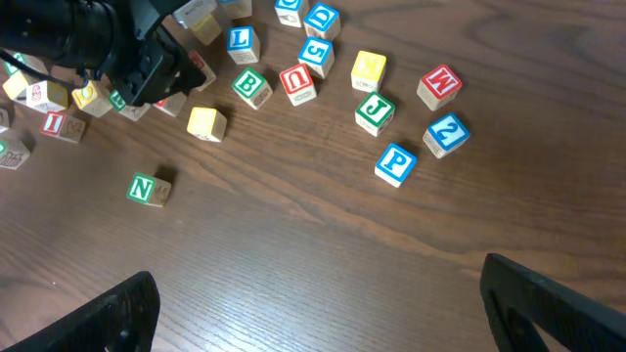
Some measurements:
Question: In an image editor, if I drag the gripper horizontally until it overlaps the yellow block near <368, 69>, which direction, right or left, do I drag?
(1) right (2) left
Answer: (1) right

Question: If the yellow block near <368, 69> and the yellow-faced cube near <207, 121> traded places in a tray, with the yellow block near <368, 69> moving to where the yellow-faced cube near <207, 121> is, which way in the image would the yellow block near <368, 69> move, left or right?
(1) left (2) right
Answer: (1) left

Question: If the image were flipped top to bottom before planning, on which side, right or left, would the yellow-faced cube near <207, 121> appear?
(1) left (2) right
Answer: (1) left

